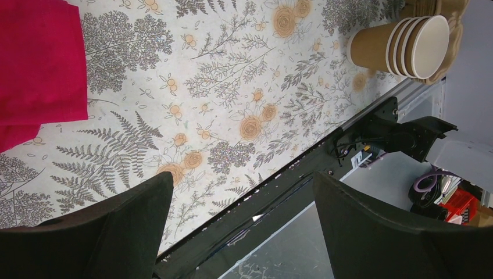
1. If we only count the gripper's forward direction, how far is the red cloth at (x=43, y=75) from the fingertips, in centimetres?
Around 13.4 centimetres.
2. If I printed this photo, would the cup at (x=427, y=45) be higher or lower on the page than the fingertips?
Higher.
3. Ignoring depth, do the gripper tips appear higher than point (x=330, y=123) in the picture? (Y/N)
N.
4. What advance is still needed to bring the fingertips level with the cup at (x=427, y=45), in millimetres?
Around 259 millimetres.
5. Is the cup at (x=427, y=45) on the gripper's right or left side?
Right.
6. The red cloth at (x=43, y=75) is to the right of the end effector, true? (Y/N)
N.
